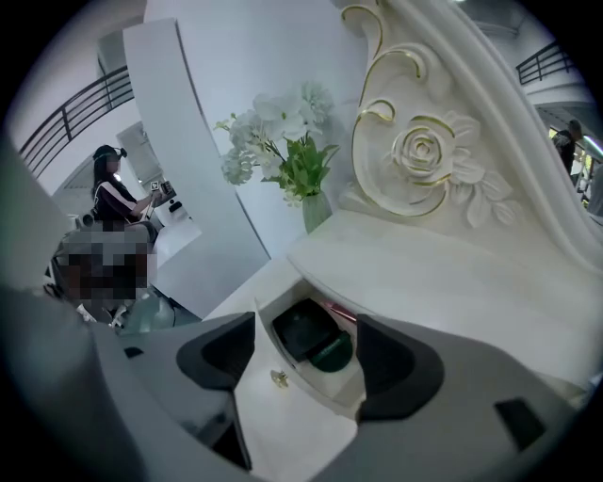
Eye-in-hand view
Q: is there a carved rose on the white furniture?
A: yes, there's a carved rose with gold trim on it.
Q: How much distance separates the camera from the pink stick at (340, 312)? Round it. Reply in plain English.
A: Approximately 19 cm.
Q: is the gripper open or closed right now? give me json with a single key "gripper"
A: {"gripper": "open"}
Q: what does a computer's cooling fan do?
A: it moves air over the hot parts so they don't overheat.
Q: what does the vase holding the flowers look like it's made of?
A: it looks like it's made of greenish glass.
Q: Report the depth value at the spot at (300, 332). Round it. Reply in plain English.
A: I'd estimate 16 cm.
